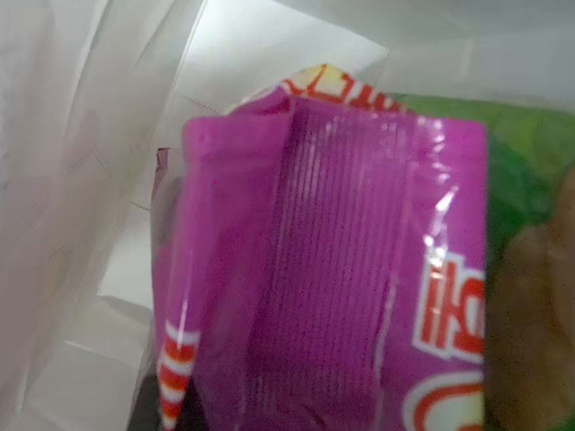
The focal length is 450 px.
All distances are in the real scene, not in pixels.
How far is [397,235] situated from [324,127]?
0.076 ft

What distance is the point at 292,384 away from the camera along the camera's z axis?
100mm

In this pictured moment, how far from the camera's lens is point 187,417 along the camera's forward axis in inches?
3.23

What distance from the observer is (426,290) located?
0.094 meters

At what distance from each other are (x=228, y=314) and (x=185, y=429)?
0.021 m

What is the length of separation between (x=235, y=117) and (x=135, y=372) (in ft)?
0.711

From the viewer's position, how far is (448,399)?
0.313ft

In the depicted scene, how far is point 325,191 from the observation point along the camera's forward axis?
9.5 cm

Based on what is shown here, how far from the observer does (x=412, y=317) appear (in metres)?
0.095

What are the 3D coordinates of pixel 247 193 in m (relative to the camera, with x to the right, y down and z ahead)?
(-0.008, -0.004, 0.088)

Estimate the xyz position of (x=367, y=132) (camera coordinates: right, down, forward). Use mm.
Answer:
(14, -15, 93)

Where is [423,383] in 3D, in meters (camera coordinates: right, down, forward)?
(0.022, 0.027, 0.096)

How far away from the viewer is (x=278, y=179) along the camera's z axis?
95 millimetres

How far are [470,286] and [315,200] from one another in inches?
1.14

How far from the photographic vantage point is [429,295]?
9.4 cm

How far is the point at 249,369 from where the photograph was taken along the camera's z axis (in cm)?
10.1

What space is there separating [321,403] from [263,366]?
0.040ft

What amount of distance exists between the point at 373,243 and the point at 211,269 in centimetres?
3.2
